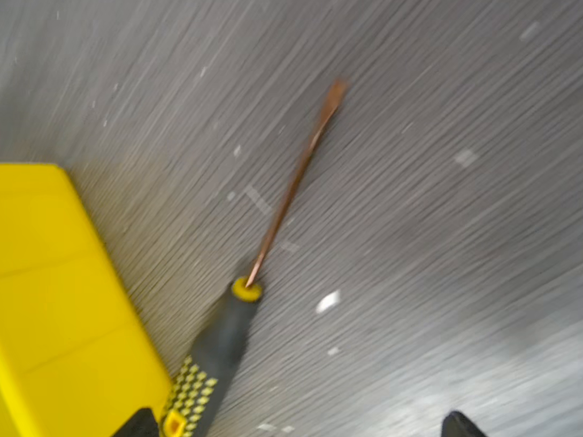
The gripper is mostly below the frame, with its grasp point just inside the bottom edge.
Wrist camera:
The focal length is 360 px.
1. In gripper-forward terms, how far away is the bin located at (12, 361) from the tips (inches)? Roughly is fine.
2
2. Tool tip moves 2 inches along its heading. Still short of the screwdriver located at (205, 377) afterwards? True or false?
true
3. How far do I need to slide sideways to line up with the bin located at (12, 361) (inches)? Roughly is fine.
5 to the left
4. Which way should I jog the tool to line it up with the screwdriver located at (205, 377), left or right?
left
